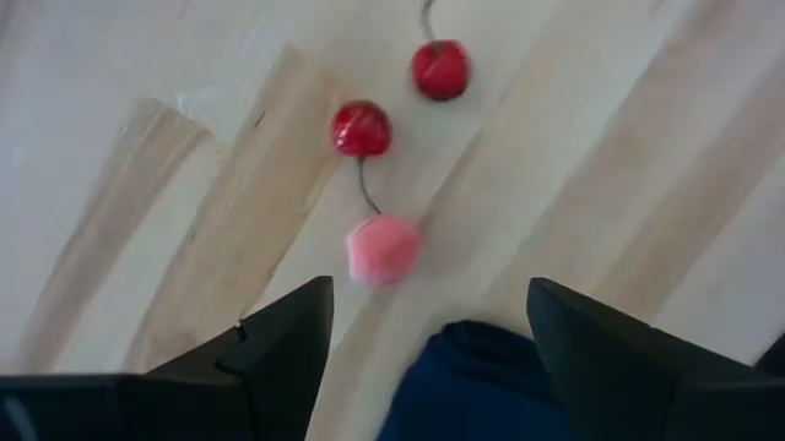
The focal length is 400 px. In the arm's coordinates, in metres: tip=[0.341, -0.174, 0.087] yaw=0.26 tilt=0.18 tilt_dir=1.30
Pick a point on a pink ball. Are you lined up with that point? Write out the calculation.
Pink ball: at (383, 250)
Where the gripper would land: (400, 228)
Gap right in the image ~ -0.009 m
Gap up in the image ~ -0.010 m
Image right, in the arm's axes = (cos(yaw), sin(yaw)) = (cos(0.26), sin(0.26)) = (0.966, 0.257)
Image up, in the arm's axes = (-sin(yaw), cos(yaw)) = (-0.257, 0.966)
Move = gap right * image right + gap up * image up = -0.009 * (0.966, 0.257) + (-0.010) * (-0.257, 0.966) = (-0.006, -0.012) m
Target = tip + move = (0.341, -0.174) + (-0.006, -0.012) = (0.335, -0.186) m
Distance to move = sqrt((-0.006)**2 + (-0.012)**2) = 0.013 m
Lined up (within 0.02 m)? 0.013 < 0.02, so yes
